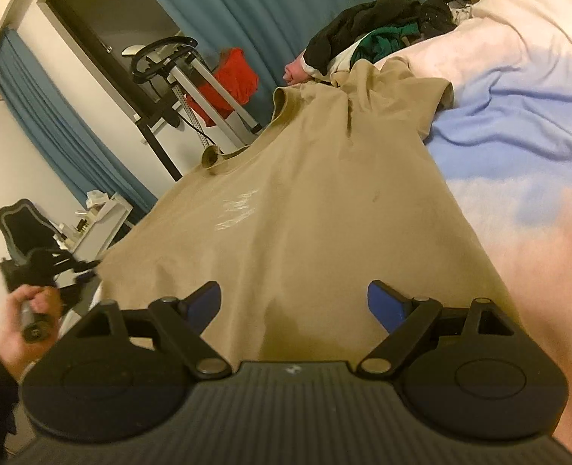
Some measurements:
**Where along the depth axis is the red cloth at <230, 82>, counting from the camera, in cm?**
97.3

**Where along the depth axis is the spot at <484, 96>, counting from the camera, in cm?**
18.4

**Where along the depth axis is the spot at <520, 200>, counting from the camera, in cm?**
12.0

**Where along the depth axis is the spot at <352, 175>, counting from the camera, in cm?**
23.8

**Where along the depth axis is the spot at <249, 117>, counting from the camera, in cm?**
107.7

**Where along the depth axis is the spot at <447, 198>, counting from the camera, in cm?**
15.4

